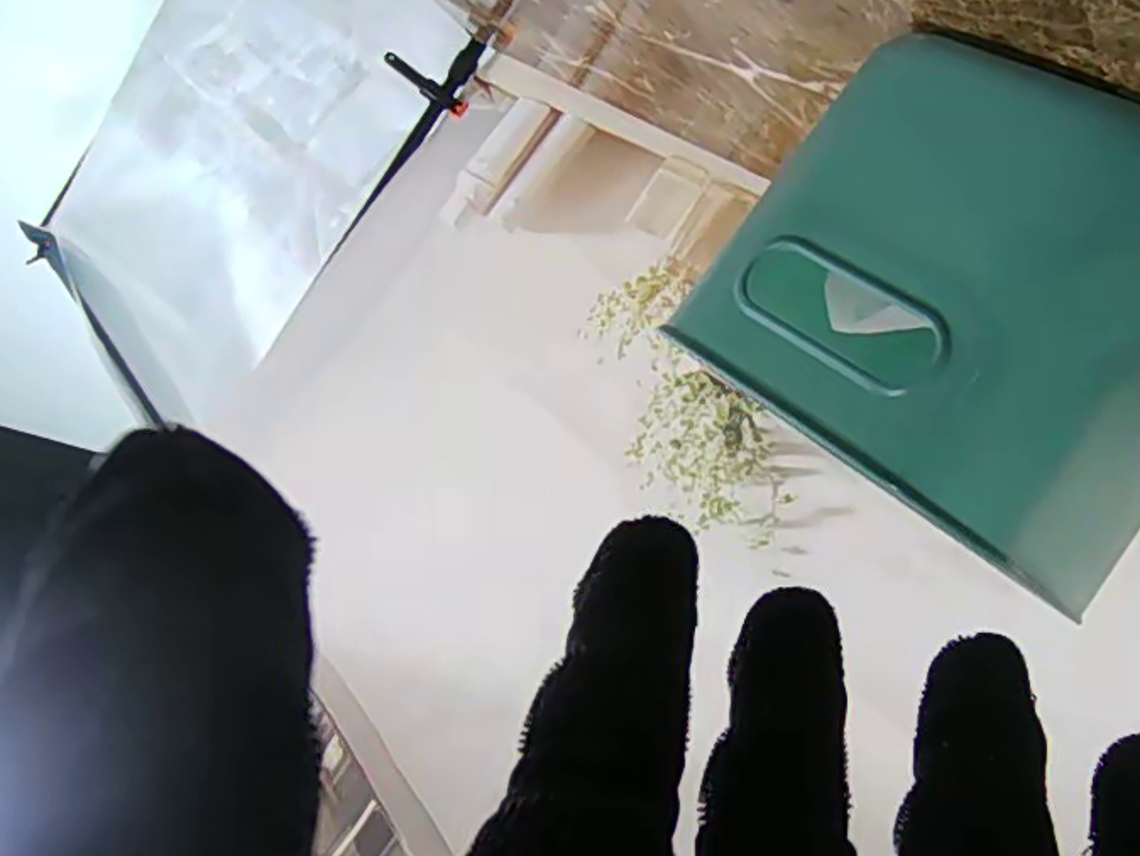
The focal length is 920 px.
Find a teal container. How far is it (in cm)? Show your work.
Location: (970, 298)
Endpoints: (869, 476), (1129, 102)
Apparent span = sqrt((1129 - 869)^2 + (476 - 102)^2) = 455 px
Actual span: about 14.3 cm
Depth = focal length * actual span / apparent span = 920 * 14.3 / 455 = 28.9 cm
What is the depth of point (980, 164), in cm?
30.0
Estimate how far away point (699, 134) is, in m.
0.717
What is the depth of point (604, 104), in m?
0.832
